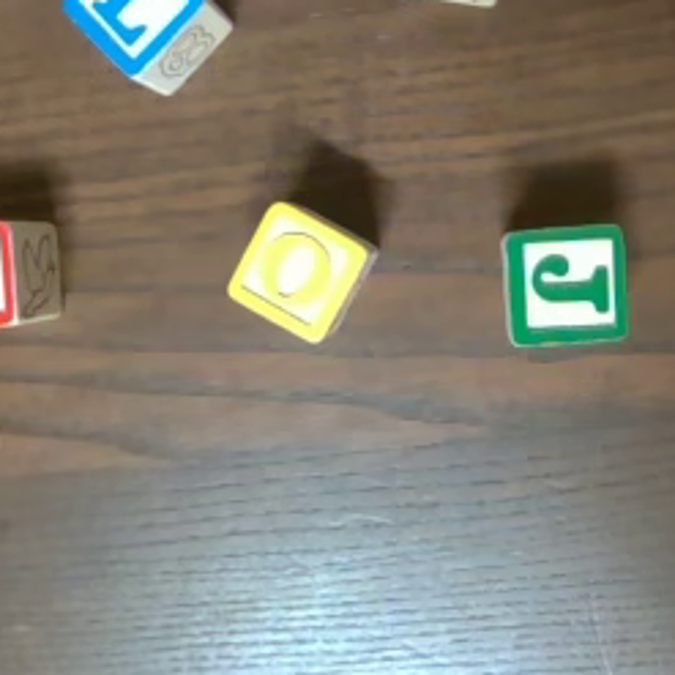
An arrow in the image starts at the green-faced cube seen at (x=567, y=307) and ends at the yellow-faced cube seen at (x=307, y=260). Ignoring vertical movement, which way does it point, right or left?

left

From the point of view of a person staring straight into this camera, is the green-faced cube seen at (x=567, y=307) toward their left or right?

left

